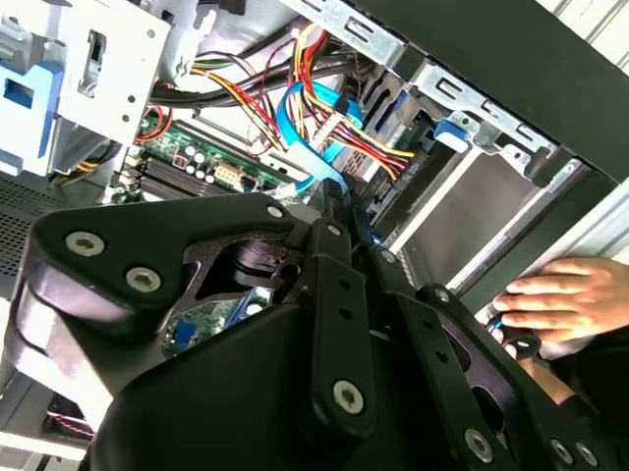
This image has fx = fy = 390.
- From this vantage point, how far off is point (452, 230)? No need to be exact.
- 30 cm.
- Work out how far point (488, 138) is from the camera's viewpoint. No need to be exact.
- 20 cm.
- Depth check: is point (354, 96) in front of point (118, 167) from the camera's point of view?
- Yes.
- What's the distance from my viewpoint to point (453, 60)? No need to be exact.
- 16 cm.
- does point (523, 447) sit closer to the lens than point (522, 123) does
- Yes.
- Say how far point (453, 60) is from point (354, 96). No need to be exact.
- 15 cm.
